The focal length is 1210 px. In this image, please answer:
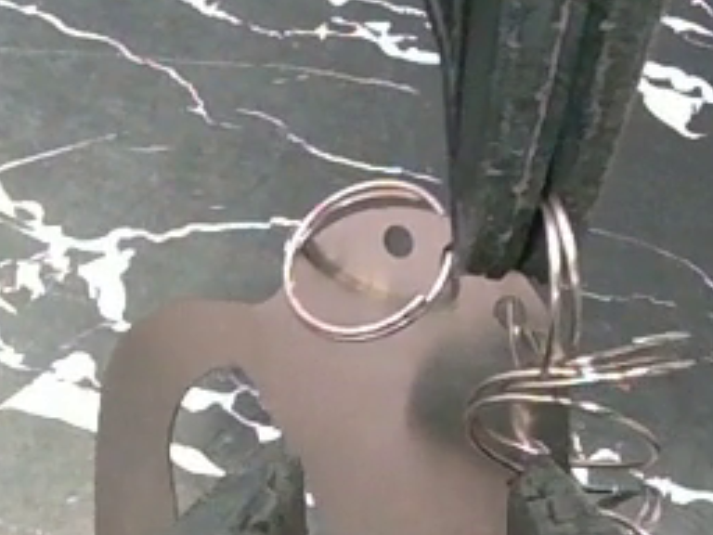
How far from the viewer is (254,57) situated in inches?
12.70

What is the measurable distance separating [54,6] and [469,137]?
21.5cm

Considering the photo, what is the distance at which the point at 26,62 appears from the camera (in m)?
0.311

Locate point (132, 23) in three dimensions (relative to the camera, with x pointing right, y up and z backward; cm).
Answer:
(-5.8, 6.4, -32.4)

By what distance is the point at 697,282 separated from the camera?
301mm

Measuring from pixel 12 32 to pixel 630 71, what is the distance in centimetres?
22.5

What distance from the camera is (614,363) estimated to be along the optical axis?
0.930ft

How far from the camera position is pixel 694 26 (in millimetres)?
355

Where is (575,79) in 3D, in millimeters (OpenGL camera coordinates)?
(23, 20, -127)

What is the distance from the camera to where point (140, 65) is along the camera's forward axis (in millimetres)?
316

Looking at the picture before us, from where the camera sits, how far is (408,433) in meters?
0.153

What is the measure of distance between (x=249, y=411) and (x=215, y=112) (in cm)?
8.5

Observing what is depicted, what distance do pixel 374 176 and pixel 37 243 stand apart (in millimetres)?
83

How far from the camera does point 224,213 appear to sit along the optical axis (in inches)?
11.55

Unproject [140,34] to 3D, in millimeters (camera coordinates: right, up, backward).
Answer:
(-56, 61, -322)

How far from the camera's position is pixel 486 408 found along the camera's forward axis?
0.490 feet

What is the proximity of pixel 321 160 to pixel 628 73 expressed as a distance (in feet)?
0.603

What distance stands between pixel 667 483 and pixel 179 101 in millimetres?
152
